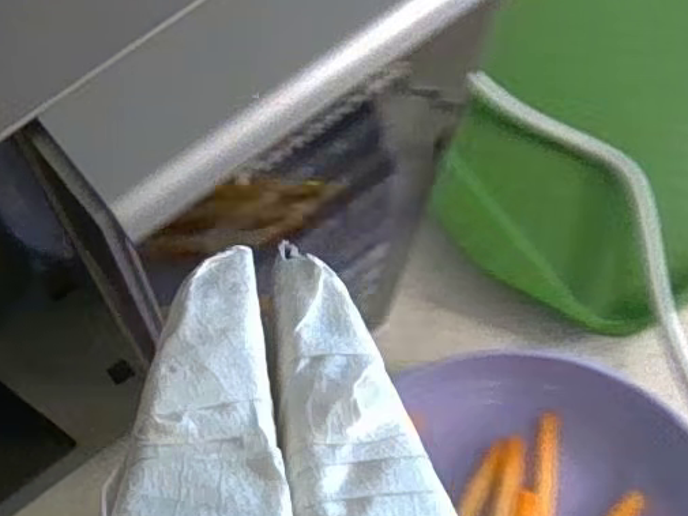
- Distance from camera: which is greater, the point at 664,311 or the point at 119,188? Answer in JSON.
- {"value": "point at 664,311"}
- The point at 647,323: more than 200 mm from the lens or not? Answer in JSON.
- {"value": true}
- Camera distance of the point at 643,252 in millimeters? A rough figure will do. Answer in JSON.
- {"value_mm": 444}
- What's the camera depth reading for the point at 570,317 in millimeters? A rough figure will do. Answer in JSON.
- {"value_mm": 429}
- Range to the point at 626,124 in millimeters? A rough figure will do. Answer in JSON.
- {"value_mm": 469}
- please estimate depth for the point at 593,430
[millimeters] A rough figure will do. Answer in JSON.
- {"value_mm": 415}
